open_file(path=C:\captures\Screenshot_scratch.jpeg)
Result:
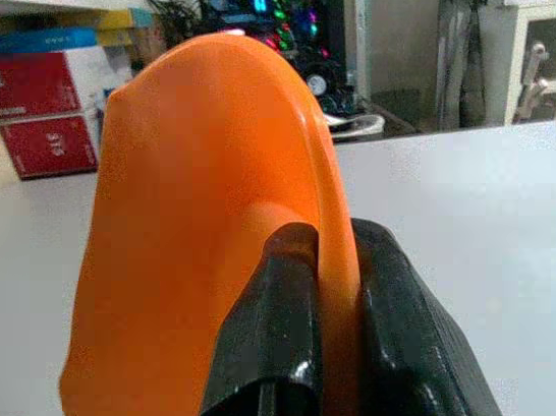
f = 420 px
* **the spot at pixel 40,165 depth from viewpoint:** 78 cm
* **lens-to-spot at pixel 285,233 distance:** 8 cm
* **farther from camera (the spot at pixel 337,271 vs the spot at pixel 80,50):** The spot at pixel 80,50
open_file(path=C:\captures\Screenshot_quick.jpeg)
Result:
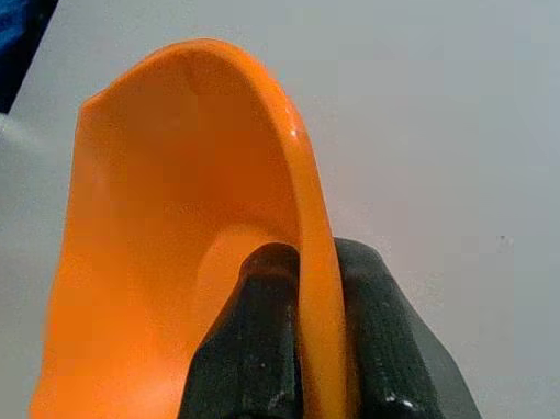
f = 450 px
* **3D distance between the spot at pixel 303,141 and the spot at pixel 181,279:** 11 cm
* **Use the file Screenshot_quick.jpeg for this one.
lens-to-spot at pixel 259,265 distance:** 8 cm
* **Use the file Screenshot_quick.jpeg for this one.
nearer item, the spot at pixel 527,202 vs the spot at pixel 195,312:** The spot at pixel 527,202
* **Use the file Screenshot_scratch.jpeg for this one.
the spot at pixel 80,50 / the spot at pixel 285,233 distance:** 84 cm
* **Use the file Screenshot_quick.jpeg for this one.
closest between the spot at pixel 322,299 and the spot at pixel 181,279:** The spot at pixel 322,299
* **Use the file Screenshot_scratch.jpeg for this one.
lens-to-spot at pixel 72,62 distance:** 74 cm
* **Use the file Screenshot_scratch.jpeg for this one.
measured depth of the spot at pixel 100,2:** 79 cm
